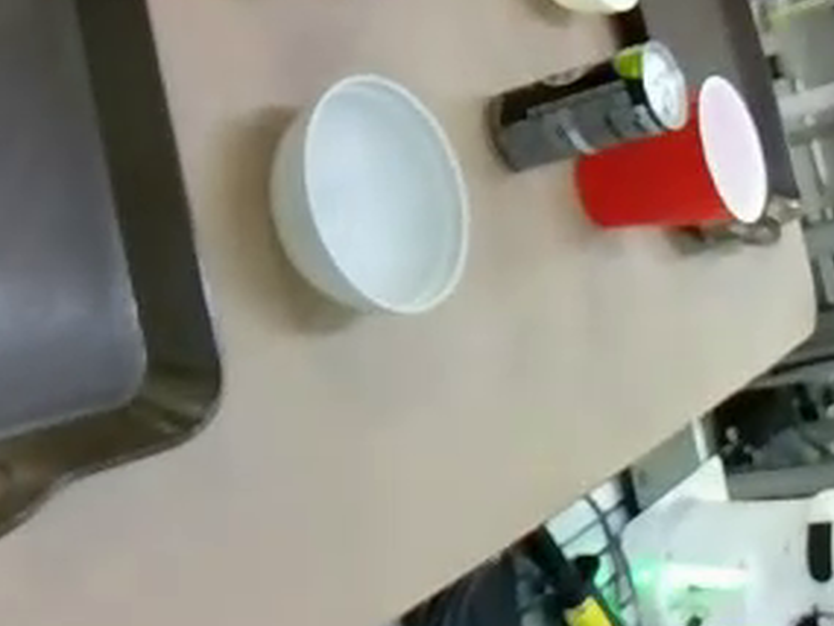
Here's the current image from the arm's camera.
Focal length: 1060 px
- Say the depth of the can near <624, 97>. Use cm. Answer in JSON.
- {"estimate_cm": 55.4}
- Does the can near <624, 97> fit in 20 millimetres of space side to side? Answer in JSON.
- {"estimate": false}
